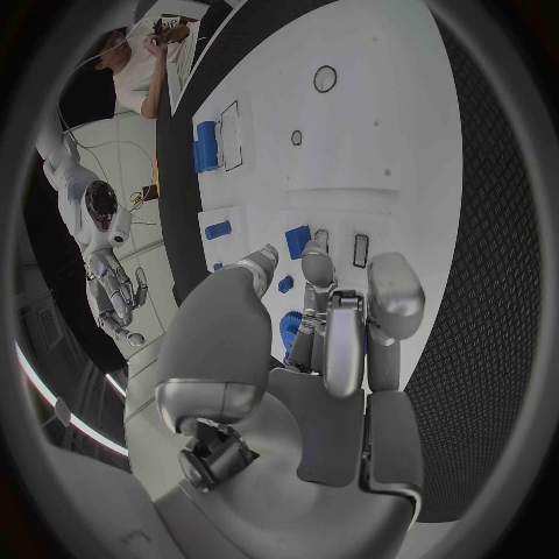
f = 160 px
Q1. How far apart are the point at 290,333 and the point at 274,228 in real space, point to point?
A1. 107 mm

Q2. distance from the point at 308,195 to the point at 242,190?
A2. 101 mm

Q3. Report the point-to-point distance between the point at 289,266 and the point at 402,129.
A3. 158 mm

Q4. If you measured from the camera, how much farther would the point at 289,266 be than the point at 308,195?
A4. 46 mm

